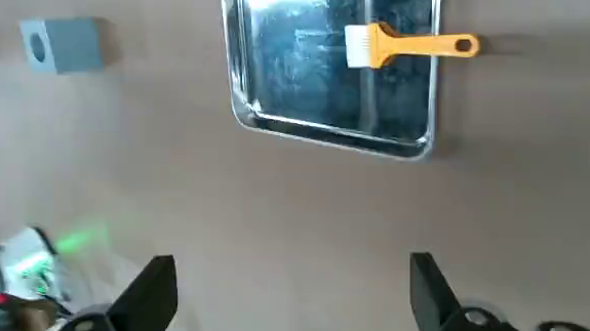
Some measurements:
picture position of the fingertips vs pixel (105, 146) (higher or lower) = lower
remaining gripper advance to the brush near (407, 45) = 0.227 m
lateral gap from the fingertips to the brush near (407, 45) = right: 0.091 m
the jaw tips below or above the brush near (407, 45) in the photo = below
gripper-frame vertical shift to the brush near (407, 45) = up: 0.095 m
